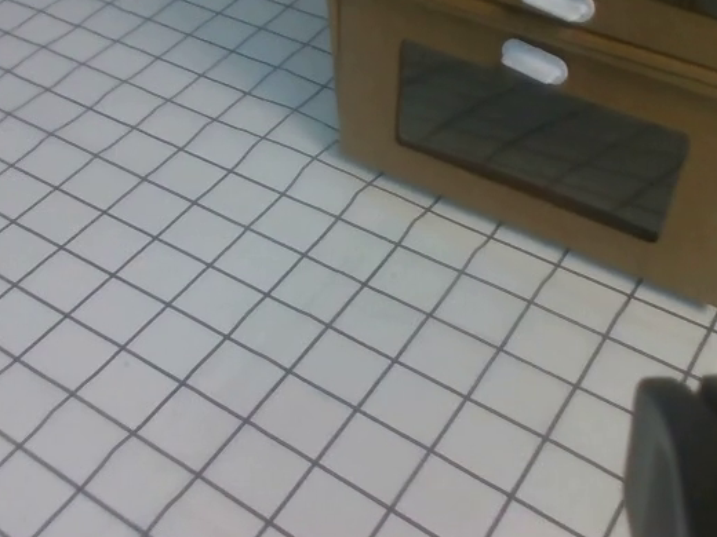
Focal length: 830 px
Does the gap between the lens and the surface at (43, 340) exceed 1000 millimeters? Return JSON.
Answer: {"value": false}
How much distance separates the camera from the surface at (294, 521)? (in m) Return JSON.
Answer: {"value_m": 0.423}
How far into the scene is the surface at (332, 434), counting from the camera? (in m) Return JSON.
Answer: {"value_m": 0.456}
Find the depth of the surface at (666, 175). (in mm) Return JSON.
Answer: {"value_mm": 455}
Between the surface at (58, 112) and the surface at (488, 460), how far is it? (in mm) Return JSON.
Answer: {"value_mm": 453}
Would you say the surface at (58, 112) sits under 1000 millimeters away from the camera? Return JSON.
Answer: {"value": true}
